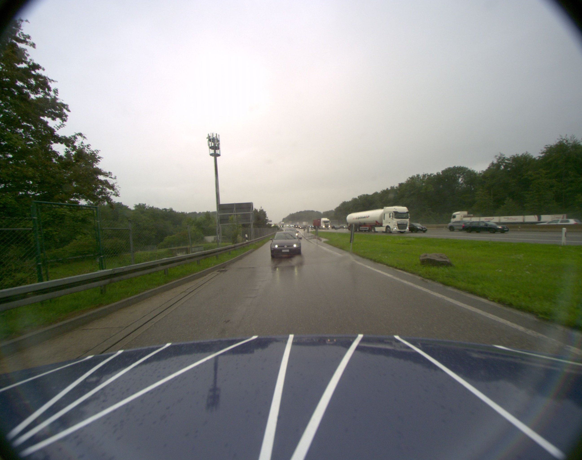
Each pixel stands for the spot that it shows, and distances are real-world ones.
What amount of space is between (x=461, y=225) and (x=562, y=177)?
75.6 m

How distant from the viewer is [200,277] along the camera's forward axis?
7.13m

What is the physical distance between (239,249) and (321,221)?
6215 centimetres

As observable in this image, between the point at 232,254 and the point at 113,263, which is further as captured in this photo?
the point at 113,263

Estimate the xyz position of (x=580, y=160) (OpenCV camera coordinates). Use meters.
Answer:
(89.04, -21.46, 62.70)

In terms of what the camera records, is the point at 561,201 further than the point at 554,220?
Yes

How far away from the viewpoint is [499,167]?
257ft

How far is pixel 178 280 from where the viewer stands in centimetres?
646

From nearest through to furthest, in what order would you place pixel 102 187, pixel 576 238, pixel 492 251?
pixel 102 187 → pixel 492 251 → pixel 576 238

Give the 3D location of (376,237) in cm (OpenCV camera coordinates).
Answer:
(1016, 86, 2422)

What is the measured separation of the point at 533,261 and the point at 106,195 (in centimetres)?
1698

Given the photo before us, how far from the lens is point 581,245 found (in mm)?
11323

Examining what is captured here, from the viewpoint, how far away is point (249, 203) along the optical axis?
25966 millimetres

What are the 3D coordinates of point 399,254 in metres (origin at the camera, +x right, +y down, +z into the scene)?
(5.56, 1.27, 10.37)

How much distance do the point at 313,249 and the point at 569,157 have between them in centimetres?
10188

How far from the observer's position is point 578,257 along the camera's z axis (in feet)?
28.8

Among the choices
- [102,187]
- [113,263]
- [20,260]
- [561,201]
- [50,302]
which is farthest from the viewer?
[561,201]

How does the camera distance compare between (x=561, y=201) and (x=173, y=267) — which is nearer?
(x=173, y=267)

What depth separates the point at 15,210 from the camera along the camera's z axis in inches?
206

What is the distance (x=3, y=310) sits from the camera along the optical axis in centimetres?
285

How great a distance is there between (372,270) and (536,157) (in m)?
110

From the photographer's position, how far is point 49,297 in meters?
3.33

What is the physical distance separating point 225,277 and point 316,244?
13.7 m
